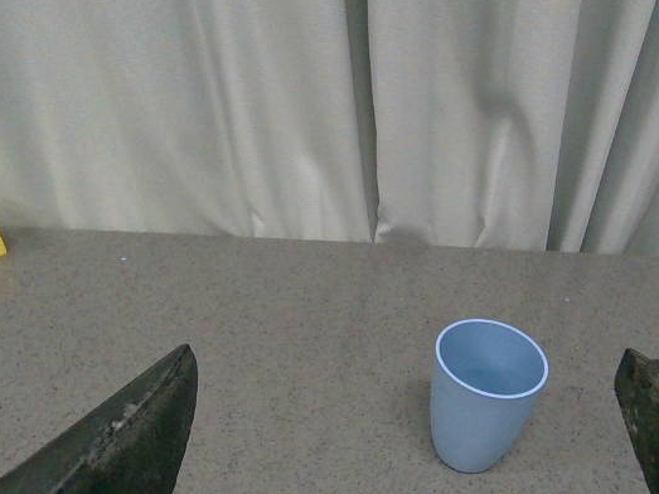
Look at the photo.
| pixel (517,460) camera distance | 0.39 meters. |
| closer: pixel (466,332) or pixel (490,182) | Pixel (466,332). |
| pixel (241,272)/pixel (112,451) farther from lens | Pixel (241,272). |
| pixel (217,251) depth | 0.66 meters. |
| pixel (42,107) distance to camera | 0.60 meters. |
